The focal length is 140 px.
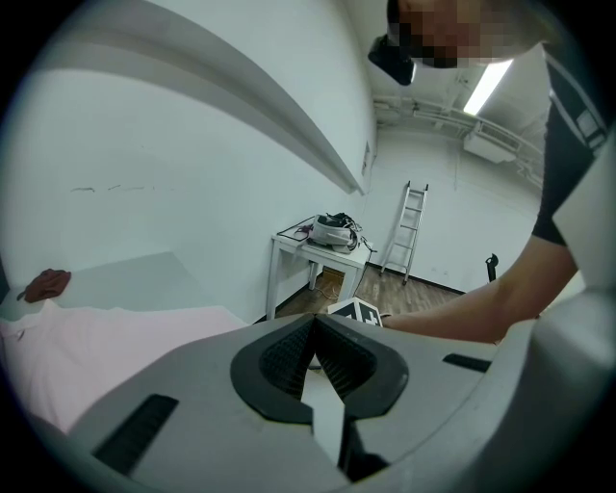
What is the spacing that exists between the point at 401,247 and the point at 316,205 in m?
2.141

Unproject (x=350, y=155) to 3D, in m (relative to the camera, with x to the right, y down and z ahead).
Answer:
(0.410, -0.937, 1.343)

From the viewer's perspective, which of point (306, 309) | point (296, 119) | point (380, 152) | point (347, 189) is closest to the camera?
point (296, 119)

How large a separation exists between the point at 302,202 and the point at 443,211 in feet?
9.119

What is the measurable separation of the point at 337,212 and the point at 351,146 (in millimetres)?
812

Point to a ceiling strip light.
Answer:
(486, 85)

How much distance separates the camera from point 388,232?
267.8 centimetres

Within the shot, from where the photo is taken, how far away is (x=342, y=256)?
0.758m

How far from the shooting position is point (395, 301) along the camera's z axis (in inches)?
69.20

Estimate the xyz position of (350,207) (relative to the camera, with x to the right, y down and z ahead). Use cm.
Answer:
(66.5, -63.9, 236.0)

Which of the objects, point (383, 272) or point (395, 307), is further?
point (383, 272)

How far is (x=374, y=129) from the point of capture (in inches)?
85.15

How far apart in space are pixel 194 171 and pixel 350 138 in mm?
1405

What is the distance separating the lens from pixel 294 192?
981 mm

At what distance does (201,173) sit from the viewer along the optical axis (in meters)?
0.439

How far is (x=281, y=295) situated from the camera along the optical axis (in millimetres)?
1168

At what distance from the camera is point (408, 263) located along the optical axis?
239.6 cm

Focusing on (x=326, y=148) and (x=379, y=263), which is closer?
(x=326, y=148)
